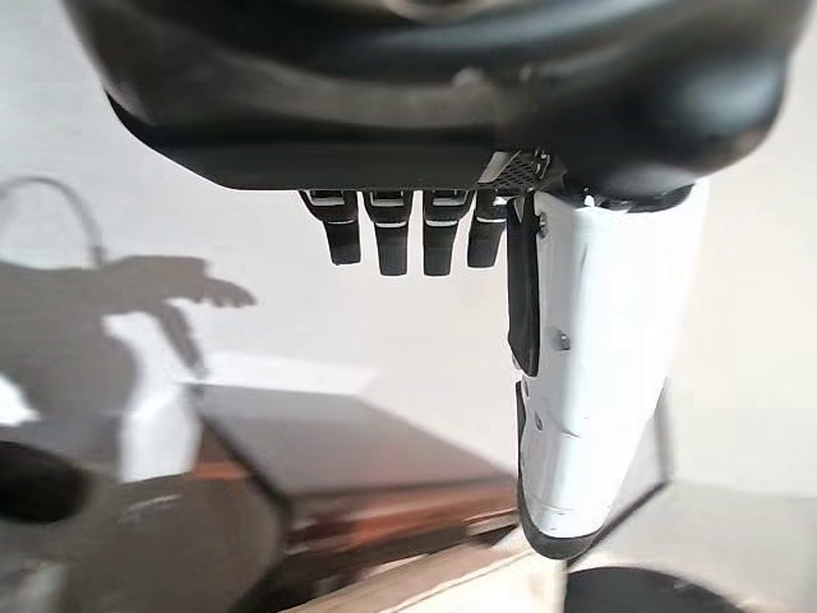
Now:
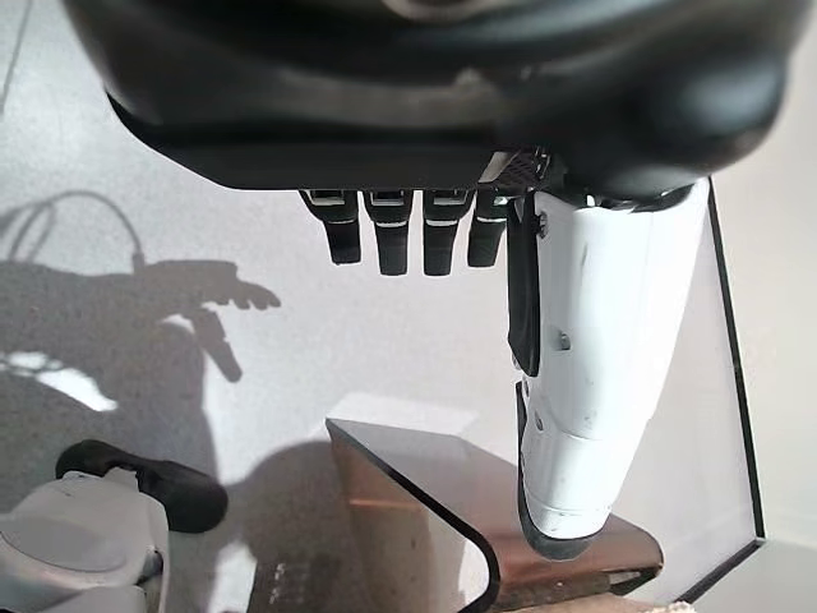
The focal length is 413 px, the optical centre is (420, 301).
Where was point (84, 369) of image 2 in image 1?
out of view
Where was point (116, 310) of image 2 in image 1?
out of view
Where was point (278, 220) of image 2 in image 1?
[95, 146]
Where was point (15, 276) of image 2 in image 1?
out of view
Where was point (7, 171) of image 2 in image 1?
out of view
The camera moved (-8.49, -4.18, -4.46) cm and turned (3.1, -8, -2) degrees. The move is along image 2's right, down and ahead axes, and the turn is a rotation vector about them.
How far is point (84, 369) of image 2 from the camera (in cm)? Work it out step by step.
In image 1: out of view, so can't triangulate
Depth: about 39.6 cm
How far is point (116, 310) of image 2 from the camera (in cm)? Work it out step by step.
In image 1: out of view, so can't triangulate
Depth: about 40.9 cm
